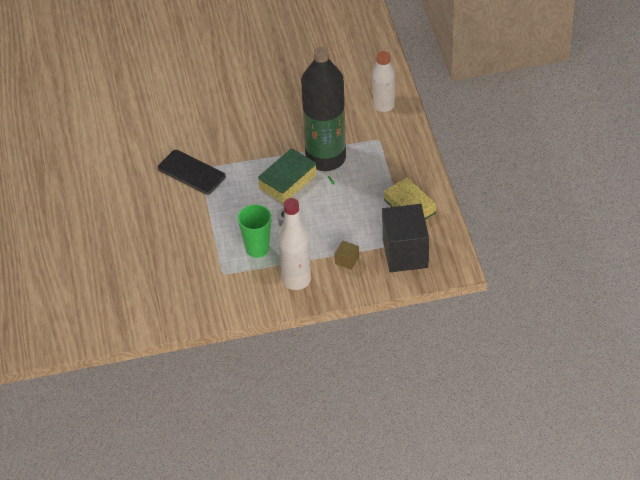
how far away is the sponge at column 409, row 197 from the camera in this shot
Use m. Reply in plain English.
The sponge at column 409, row 197 is at a depth of 3.83 m.
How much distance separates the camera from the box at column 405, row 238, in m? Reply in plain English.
The depth at the box at column 405, row 238 is 3.67 m.
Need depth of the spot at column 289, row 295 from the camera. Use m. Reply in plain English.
The z-distance from the camera to the spot at column 289, row 295 is 3.71 m.
